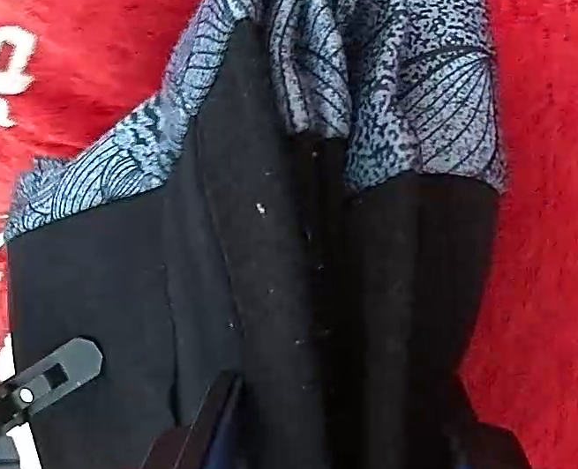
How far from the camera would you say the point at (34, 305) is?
I'd estimate 25.3 cm.

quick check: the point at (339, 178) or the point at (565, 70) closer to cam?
The point at (339, 178) is in front.

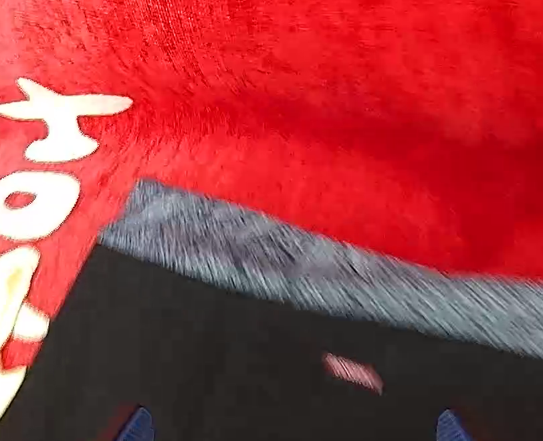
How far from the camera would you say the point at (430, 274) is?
I'd estimate 18.1 cm.

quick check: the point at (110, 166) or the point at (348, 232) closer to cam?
The point at (348, 232) is in front.

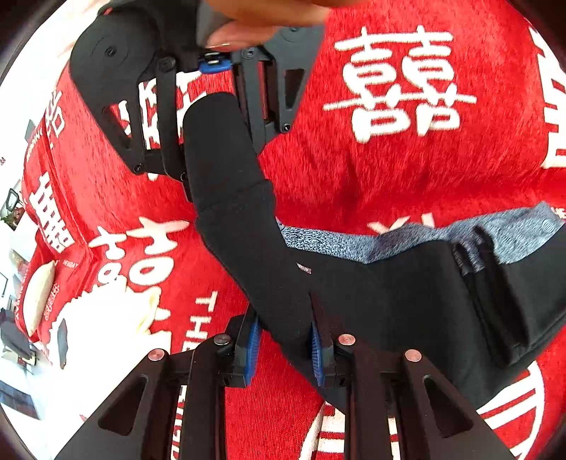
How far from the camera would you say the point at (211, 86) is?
I'd estimate 21.6 cm.

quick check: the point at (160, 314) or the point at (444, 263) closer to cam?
The point at (444, 263) is in front.

